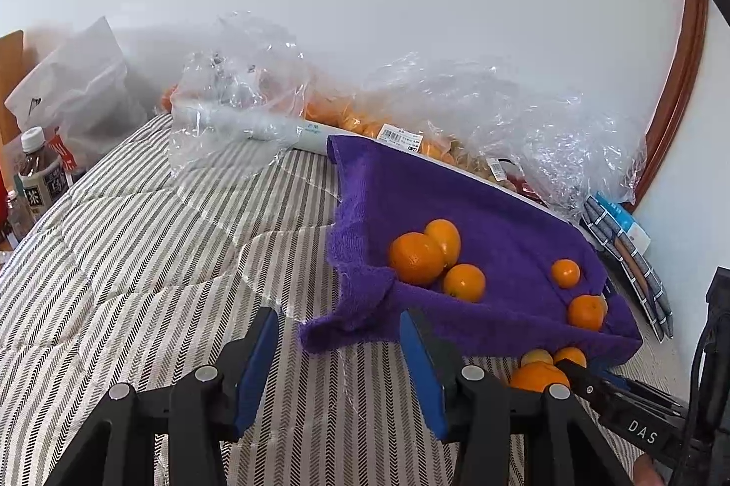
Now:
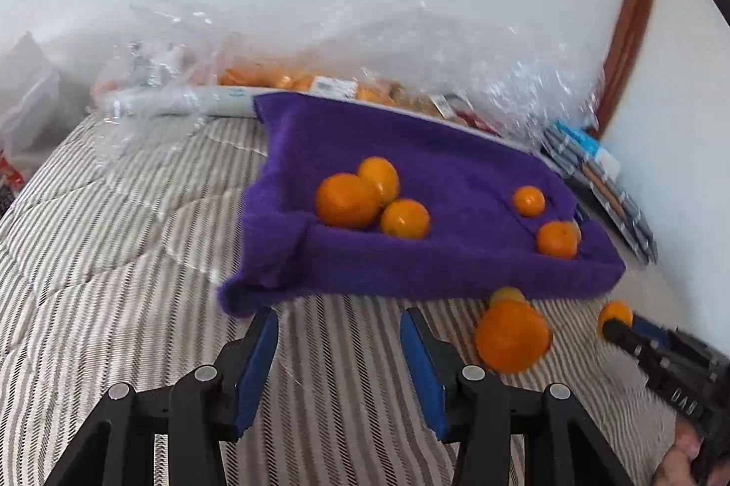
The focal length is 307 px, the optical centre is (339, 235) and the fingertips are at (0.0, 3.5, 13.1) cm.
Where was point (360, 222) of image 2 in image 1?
[427, 280]
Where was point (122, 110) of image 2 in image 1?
[202, 123]
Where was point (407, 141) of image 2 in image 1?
[464, 202]
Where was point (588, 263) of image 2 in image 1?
[611, 335]
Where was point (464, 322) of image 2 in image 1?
[500, 375]
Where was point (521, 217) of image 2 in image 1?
[558, 289]
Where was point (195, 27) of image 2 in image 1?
[284, 56]
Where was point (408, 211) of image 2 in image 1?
[468, 275]
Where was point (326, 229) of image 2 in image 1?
[402, 285]
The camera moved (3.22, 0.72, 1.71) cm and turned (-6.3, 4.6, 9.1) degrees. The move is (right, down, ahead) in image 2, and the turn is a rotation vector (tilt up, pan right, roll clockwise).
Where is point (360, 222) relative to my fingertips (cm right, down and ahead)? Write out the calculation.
Match in image 1: (427, 280)
Lens distortion: too large to triangulate
Depth ≈ 18.9 cm
Right of the camera = (x - centre x) · depth / focal length = (360 - 339) · 18.9 / 307 = 1.3 cm
Down from the camera = (y - centre y) · depth / focal length = (222 - 235) · 18.9 / 307 = -0.8 cm
Offset = (right, down, depth) - fingertips = (1.3, -0.8, 18.9) - (0.0, 3.5, 13.1) = (1.3, -4.3, 5.8) cm
Between the fingers? no
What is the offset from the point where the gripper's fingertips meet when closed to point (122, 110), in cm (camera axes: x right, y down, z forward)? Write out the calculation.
Match in image 1: (202, 123)
Lens distortion: too large to triangulate
Depth ≈ 19.5 cm
Right of the camera ≈ -18.3 cm
Down from the camera ≈ -10.6 cm
Offset = (right, down, depth) - fingertips = (-18.3, -10.6, 19.5) - (0.0, 3.5, 13.1) = (-18.3, -14.1, 6.4) cm
Between the fingers? no
